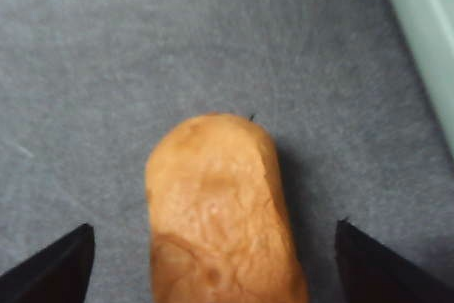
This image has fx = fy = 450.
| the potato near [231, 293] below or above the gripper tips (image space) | below |
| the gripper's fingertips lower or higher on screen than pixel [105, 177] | lower |
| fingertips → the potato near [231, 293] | 2.3 cm |
